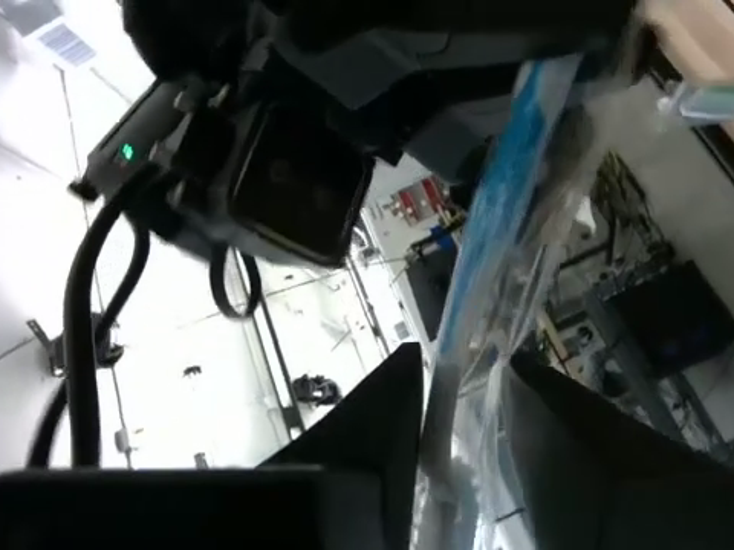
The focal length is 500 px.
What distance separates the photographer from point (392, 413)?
2.88 inches

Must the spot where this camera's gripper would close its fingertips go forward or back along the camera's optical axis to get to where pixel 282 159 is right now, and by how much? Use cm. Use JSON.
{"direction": "forward", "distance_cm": 4.8}

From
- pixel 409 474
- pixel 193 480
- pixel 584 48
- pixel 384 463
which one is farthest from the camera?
pixel 584 48

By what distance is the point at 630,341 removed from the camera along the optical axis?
2325mm

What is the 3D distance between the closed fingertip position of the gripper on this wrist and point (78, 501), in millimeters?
82

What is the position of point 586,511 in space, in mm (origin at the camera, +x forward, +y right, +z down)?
(63, 29, 31)

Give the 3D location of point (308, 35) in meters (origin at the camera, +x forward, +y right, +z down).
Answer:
(0.134, -0.015, -0.064)

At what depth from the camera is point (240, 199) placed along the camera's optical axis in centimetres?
15.7

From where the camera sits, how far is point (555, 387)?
8.1 cm

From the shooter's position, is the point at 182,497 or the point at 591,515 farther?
the point at 591,515

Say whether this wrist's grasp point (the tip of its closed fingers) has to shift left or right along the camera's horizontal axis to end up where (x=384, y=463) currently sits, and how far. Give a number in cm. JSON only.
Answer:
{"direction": "left", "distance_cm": 1.9}

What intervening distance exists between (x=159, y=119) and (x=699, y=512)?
187mm

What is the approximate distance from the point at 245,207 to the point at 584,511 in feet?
0.42

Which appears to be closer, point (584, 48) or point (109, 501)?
point (109, 501)

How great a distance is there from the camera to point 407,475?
80 millimetres

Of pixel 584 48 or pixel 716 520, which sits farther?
pixel 584 48

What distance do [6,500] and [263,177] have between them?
0.13 m

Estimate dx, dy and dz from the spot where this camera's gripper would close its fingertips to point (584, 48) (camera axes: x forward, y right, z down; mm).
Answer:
(19, 37, -81)

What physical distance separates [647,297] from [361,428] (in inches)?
105.57

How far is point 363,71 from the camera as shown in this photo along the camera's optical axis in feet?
0.46

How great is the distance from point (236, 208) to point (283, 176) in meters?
0.02

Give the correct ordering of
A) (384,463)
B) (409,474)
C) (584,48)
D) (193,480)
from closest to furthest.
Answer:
(193,480), (384,463), (409,474), (584,48)

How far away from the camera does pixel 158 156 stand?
0.17m

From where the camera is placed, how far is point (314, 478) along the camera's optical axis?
36 mm

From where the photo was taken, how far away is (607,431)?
0.211 feet

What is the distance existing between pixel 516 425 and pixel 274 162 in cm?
10.7

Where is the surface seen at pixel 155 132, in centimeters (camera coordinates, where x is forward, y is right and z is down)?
(17.8, -7.2, -4.9)
